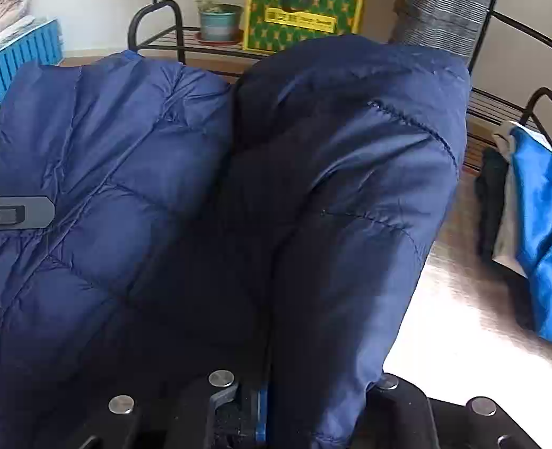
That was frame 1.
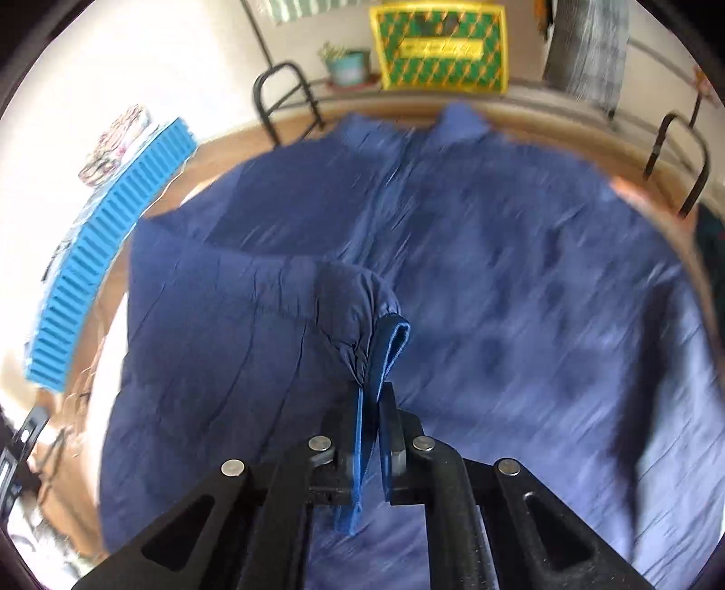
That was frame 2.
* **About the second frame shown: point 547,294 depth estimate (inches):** 6.3
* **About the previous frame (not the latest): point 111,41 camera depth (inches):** 62.0
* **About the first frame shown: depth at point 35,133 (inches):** 6.1
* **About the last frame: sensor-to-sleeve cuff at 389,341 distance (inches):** 4.6
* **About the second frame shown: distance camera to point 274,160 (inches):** 12.8
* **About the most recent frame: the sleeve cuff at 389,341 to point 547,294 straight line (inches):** 4.9
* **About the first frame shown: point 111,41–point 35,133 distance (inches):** 77.2
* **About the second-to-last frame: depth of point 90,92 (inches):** 7.2
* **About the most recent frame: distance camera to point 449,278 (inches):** 7.2
